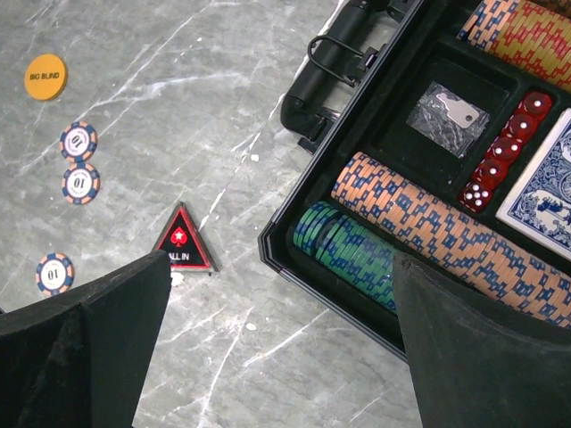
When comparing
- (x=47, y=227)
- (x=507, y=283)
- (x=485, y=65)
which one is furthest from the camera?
(x=47, y=227)

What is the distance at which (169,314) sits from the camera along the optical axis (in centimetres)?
34.1

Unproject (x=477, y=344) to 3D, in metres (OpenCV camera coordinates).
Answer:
(0.039, 0.027, 0.077)

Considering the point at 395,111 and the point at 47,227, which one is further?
the point at 47,227

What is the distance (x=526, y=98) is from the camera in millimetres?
269

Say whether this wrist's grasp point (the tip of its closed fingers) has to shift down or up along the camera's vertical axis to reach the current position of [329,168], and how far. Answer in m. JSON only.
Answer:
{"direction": "up", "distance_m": 0.050}

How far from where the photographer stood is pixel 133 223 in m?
0.36

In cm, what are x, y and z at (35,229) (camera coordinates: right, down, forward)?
(-24.5, 1.5, 38.2)

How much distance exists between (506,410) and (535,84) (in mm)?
274

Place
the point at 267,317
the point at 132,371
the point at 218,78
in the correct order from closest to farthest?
the point at 132,371 < the point at 267,317 < the point at 218,78

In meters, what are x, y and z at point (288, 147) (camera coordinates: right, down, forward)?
(0.003, -0.057, 0.331)

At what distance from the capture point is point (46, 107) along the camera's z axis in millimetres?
392

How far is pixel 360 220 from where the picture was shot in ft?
0.94

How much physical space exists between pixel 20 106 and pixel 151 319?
1.251 feet

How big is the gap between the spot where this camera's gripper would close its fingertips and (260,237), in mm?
128

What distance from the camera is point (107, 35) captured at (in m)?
0.38

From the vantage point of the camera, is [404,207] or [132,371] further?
[404,207]

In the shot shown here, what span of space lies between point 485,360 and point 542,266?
8.21 inches

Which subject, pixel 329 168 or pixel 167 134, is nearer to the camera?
pixel 329 168

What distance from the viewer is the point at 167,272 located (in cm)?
14.8

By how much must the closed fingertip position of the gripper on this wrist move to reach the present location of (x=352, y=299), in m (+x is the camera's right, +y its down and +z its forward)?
(0.049, 0.042, 0.121)

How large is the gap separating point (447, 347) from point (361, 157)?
0.20m

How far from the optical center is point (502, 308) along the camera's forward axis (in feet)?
0.29

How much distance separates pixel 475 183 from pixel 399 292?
0.17 m

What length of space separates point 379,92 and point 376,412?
24.0 centimetres

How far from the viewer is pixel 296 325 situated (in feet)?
1.03

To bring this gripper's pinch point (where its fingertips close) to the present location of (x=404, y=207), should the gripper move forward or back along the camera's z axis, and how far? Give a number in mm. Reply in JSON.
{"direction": "forward", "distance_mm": 109}
